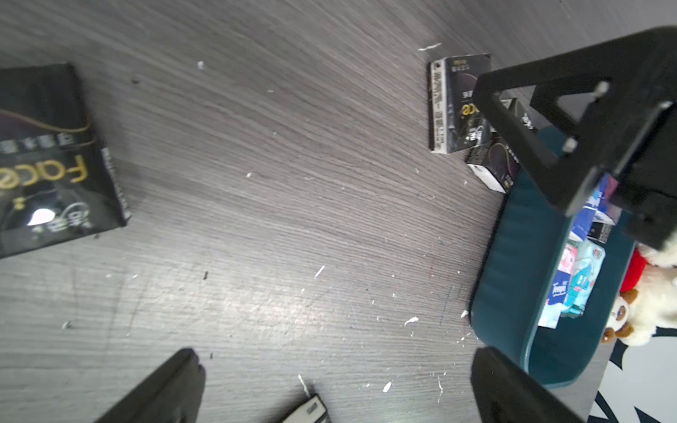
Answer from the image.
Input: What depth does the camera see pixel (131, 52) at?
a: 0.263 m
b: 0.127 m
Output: b
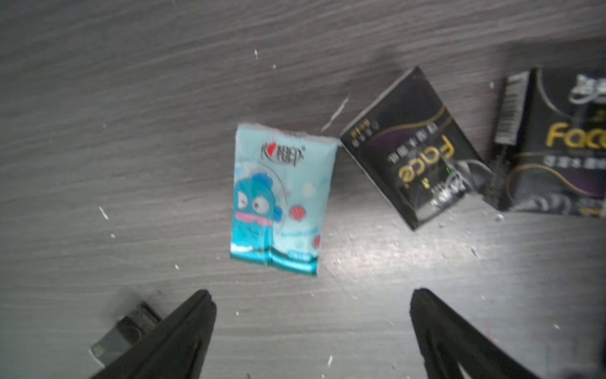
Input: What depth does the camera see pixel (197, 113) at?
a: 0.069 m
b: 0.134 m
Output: b
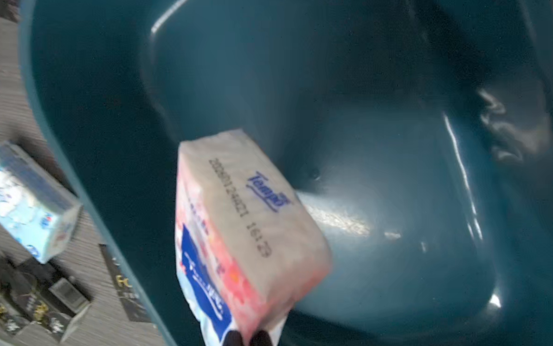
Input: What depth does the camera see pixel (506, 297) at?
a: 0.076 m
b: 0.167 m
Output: b
